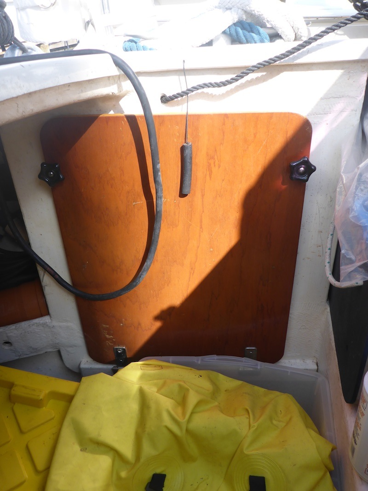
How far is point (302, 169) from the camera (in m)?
0.679
